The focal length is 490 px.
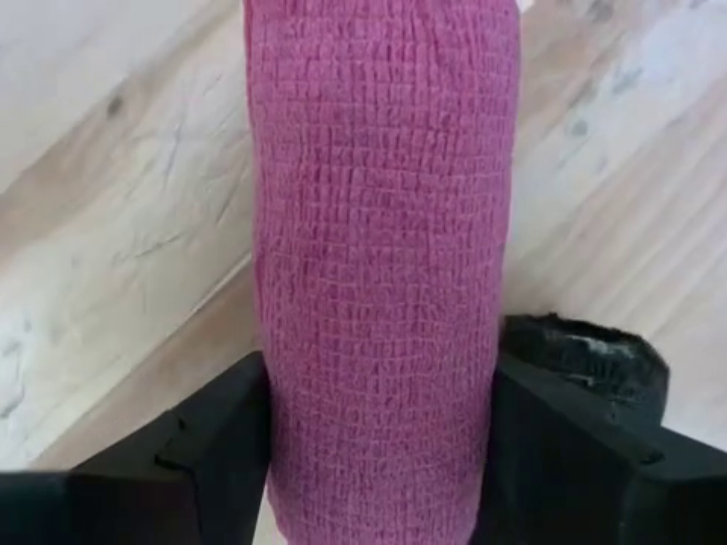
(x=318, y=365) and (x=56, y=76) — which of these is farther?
(x=56, y=76)

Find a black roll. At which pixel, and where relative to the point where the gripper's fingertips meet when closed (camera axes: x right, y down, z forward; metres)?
[592,359], offset (0.047, -0.001, -0.001)

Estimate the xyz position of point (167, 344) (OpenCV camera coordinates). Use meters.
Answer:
(-0.050, 0.018, 0.122)

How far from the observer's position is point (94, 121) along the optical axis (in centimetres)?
10.8

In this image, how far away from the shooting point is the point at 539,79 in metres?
0.13

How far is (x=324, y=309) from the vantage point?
80 mm

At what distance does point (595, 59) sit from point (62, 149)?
0.13 m

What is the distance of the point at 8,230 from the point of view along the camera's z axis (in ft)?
0.36

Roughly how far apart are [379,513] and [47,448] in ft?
0.30

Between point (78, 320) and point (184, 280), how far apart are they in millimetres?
28

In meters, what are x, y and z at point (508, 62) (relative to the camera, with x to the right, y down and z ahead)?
(0.022, -0.032, 0.076)

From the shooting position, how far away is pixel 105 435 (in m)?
0.12

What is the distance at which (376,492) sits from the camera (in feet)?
0.29

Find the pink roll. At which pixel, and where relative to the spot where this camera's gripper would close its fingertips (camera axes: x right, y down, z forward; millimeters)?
[385, 259], offset (1, -22, -33)

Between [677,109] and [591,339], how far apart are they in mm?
73

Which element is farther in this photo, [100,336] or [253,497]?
[100,336]

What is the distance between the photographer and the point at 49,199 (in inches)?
4.30

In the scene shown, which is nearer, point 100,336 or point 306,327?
point 306,327

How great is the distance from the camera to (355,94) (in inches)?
2.76
